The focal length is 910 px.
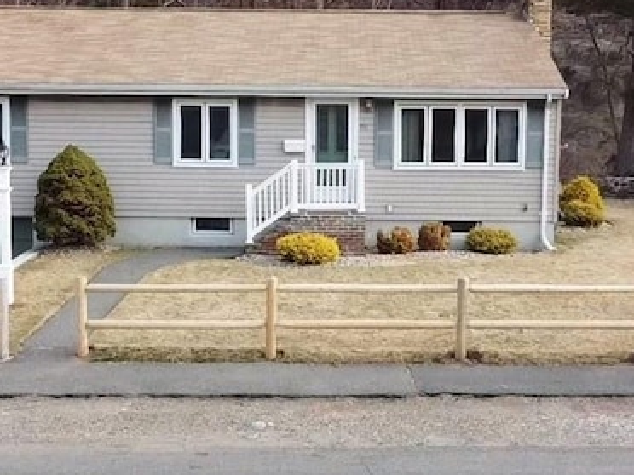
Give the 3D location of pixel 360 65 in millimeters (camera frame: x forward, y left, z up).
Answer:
(18915, -892, 3563)

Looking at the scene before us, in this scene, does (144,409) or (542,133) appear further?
(542,133)

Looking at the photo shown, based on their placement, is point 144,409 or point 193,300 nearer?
point 144,409

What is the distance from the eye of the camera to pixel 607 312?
12422 millimetres

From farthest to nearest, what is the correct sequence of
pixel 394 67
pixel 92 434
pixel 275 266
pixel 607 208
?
pixel 607 208 > pixel 394 67 > pixel 275 266 > pixel 92 434

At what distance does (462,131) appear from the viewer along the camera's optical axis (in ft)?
59.8

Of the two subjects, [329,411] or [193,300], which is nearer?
[329,411]

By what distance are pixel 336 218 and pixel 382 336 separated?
6672 mm

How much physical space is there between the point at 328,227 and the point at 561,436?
33.6 ft

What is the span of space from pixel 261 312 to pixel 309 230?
5400 mm

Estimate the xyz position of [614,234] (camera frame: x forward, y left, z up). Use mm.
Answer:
(20655, -6517, 79)

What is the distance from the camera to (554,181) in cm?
1852

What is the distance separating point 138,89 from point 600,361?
11.0 m

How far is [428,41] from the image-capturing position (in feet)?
67.0

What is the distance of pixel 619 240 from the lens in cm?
1967

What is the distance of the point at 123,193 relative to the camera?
18111 mm

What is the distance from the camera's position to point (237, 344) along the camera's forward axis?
1006 centimetres

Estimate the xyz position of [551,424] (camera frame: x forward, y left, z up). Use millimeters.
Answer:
(7615, -1898, -1525)

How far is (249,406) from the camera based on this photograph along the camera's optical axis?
7.94 metres

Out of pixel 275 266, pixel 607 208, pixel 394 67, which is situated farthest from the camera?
pixel 607 208

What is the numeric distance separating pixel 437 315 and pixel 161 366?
433cm

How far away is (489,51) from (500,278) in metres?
6.60

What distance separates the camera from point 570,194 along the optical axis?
2212 centimetres
